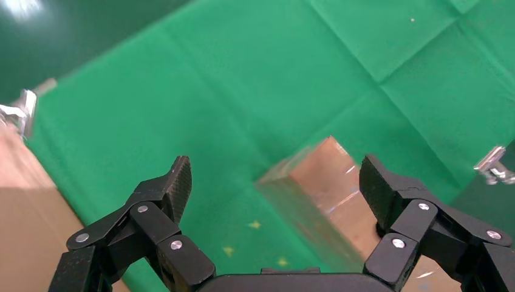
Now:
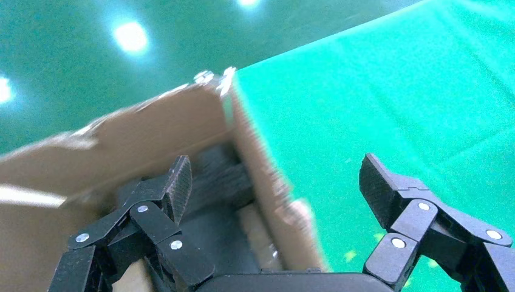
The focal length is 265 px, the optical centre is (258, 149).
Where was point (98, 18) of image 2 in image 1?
out of view
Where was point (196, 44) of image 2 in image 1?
out of view
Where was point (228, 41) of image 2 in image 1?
[13, 56]
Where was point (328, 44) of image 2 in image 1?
[146, 39]
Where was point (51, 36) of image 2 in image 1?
out of view
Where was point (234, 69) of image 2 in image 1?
[30, 93]
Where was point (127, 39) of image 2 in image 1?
out of view
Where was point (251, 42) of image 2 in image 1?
[47, 53]
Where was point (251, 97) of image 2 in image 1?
[58, 126]
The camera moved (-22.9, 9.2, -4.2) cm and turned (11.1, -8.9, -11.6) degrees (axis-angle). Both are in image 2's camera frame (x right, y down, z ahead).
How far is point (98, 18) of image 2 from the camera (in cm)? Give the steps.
In image 1: out of view, so can't triangulate
Depth ≈ 55.7 cm
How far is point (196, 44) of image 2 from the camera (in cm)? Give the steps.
In image 1: out of view, so can't triangulate
Depth ≈ 53.9 cm
